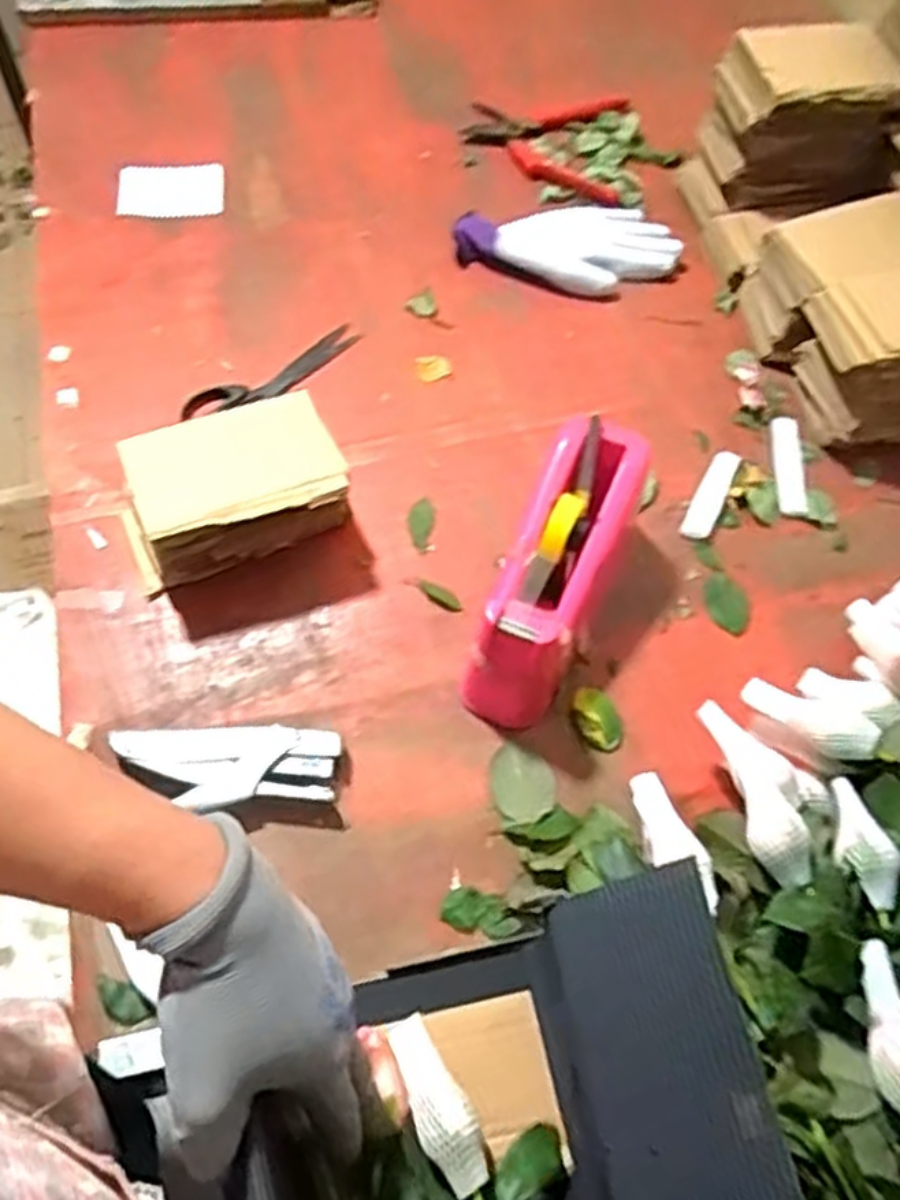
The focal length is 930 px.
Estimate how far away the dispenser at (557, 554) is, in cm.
64.9
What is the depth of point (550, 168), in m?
0.918
